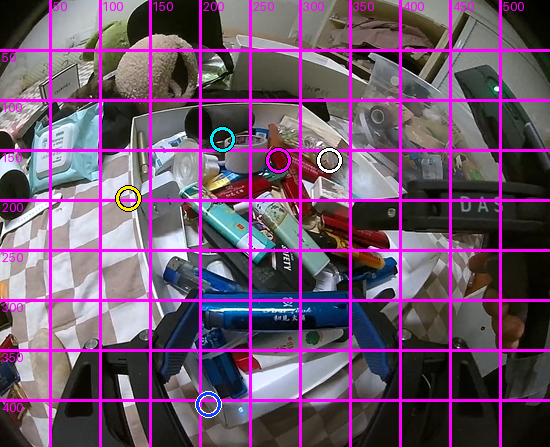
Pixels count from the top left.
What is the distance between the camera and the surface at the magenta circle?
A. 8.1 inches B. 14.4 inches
A
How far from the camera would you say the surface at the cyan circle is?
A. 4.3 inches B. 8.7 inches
B
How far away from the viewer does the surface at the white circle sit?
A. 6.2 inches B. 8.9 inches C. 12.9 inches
B
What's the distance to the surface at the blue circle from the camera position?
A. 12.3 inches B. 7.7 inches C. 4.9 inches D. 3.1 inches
D
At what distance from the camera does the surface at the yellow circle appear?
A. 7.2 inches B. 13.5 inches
A
